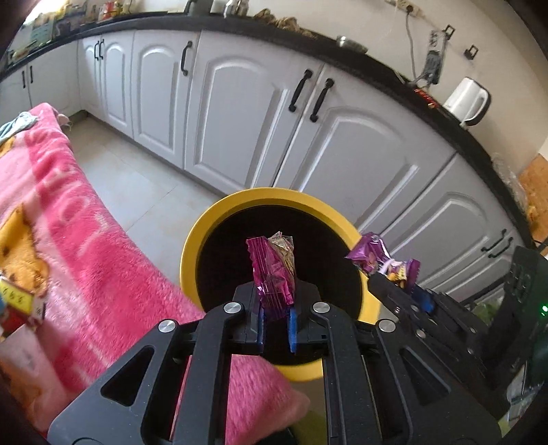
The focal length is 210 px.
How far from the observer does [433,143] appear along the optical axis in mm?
382

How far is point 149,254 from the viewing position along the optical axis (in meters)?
0.708

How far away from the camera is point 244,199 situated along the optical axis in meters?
0.304

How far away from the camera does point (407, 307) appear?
118 mm

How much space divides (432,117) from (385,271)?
417mm

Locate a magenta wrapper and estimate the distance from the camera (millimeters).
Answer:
[274, 270], 91 millimeters

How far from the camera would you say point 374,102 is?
39.9 cm

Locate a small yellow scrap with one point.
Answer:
[21,298]

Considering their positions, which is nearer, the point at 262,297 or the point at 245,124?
the point at 262,297

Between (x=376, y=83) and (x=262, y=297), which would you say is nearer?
(x=262, y=297)

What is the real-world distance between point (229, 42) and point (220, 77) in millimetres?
117

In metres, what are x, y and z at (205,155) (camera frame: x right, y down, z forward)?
(-0.261, -0.238, 0.749)

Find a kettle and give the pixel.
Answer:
(466, 103)

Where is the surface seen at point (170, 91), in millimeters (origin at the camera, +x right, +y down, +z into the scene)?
(-383, -465, 606)

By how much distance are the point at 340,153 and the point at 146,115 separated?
83.1 centimetres

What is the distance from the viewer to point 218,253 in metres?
0.283

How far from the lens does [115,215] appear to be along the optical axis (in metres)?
0.733

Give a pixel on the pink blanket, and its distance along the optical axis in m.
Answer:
(103,260), 0.137 m

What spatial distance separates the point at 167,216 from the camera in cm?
82.1

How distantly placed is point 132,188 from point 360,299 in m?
1.015

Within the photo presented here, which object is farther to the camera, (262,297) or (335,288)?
(335,288)
